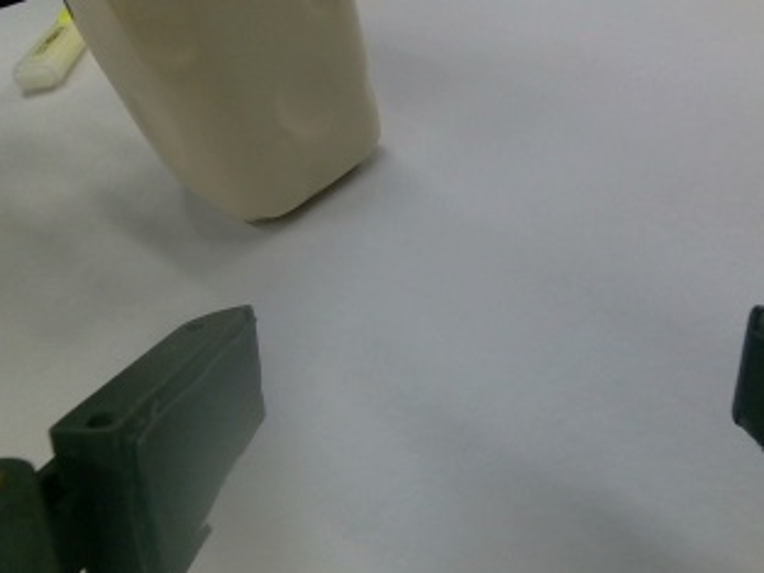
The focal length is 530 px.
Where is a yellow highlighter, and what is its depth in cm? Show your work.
Position in the image: (45, 67)
Edges: (37, 44), (69, 70)
Size in the image = sqrt((69 - 37)^2 + (70 - 44)^2) = 41 px
Real size ≈ 2.7 cm
Distance = focal length * real size / size in the image = 530 * 2.7 / 41 = 34.9 cm
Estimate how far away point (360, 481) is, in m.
0.143
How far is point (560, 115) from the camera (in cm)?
24.9
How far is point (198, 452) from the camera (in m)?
0.073
